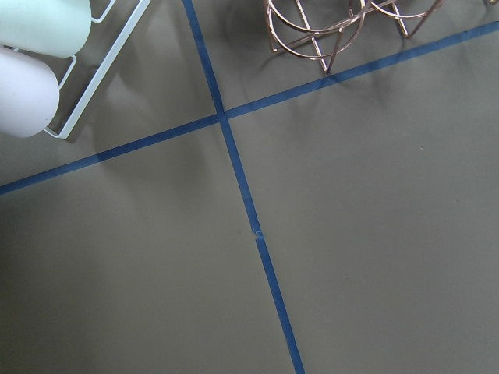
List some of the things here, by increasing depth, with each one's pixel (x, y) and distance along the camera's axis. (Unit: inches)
- white cup: [54, 28]; 11.6 in
- white cup: [30, 89]; 11.7 in

